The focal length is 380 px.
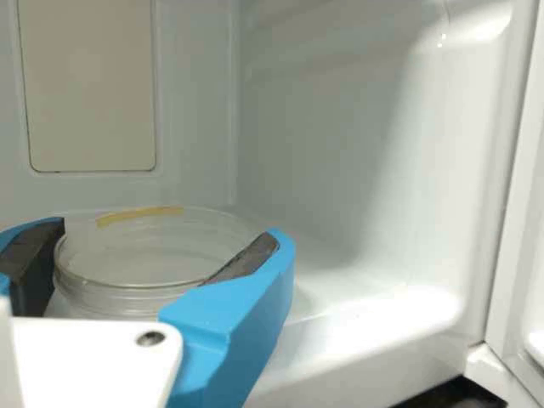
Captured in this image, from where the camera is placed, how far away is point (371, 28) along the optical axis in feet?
0.76

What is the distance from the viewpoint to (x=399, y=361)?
16.3cm

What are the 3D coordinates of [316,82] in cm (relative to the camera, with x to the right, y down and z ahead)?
(3.3, -8.7, 27.8)

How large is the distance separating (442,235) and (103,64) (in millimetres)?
290

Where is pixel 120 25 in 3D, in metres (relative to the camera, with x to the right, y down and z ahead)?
(-0.125, -0.148, 0.319)

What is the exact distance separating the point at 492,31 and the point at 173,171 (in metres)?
0.28

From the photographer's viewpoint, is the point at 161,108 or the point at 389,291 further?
the point at 161,108

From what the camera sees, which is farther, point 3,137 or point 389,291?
point 3,137

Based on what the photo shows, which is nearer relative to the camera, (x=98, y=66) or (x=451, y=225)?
(x=451, y=225)

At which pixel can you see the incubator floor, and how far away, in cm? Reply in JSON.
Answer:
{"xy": [365, 328], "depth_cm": 16.7}

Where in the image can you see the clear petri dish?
(132,283)

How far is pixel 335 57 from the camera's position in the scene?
0.26 m

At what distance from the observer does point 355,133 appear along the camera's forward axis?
24.7 centimetres

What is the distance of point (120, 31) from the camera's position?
12.59 inches

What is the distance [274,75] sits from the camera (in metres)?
0.33

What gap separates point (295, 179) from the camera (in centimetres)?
30.8

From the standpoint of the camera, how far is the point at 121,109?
1.094 ft

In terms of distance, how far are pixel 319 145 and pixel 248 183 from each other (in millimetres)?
112

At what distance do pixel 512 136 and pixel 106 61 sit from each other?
0.30 meters
